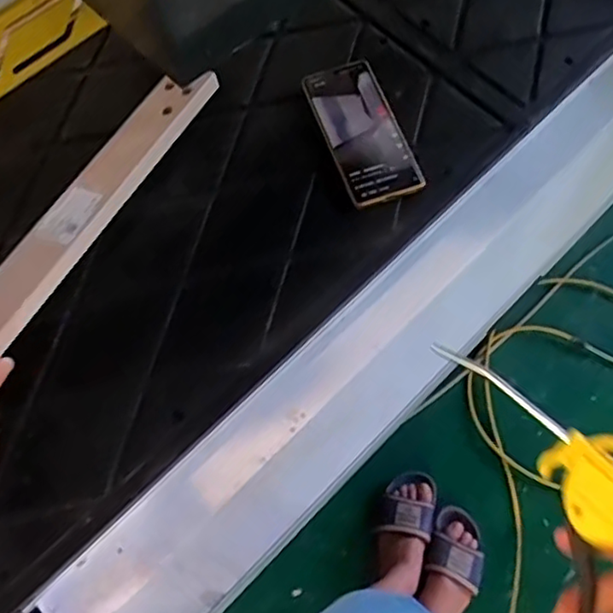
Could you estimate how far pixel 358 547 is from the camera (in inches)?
51.98

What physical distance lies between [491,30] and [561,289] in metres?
0.909

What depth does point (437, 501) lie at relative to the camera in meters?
1.321

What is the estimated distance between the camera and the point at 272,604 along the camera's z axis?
4.288 ft

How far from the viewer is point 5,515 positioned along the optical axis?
1.686ft

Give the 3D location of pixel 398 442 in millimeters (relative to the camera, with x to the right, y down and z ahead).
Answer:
(195, 289, 1339)

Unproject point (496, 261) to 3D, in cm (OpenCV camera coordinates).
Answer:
(29.5, -7.0, 98.0)

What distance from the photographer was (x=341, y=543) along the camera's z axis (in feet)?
4.351

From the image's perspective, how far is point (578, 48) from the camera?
82.1 centimetres

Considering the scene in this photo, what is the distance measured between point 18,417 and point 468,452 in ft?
3.357

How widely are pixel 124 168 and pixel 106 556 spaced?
0.345 meters

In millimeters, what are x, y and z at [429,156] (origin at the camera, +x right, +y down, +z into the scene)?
(128, -156, 656)

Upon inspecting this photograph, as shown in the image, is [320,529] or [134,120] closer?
[134,120]

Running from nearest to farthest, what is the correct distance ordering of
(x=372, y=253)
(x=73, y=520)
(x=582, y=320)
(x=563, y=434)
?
1. (x=563, y=434)
2. (x=73, y=520)
3. (x=372, y=253)
4. (x=582, y=320)

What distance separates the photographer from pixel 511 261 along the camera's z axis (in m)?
0.977

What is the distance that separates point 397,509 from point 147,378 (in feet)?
2.800

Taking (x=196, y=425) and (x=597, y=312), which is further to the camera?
(x=597, y=312)

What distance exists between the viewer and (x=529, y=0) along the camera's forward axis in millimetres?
694

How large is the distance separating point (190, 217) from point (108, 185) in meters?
0.080

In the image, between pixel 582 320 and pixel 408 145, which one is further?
pixel 582 320

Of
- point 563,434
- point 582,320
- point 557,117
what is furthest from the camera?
point 582,320

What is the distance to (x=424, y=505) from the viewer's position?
4.275 ft

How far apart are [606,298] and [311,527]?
2.887 feet
